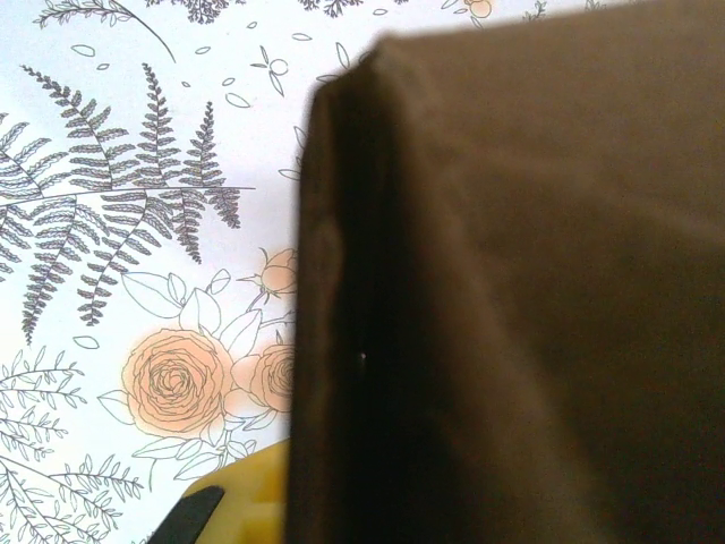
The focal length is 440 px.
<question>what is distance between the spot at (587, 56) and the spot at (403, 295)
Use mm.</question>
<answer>About 125 millimetres apart.</answer>
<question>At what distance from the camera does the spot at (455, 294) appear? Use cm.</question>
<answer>Roughly 17.7 centimetres.</answer>
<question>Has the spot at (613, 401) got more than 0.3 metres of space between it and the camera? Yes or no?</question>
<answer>No.</answer>
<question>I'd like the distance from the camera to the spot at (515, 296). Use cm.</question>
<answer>It's about 17.7 centimetres away.</answer>
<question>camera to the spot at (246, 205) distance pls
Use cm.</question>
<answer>Looks like 16.8 centimetres.</answer>
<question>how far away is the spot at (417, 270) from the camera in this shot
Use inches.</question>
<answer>I'd say 7.1 inches.</answer>
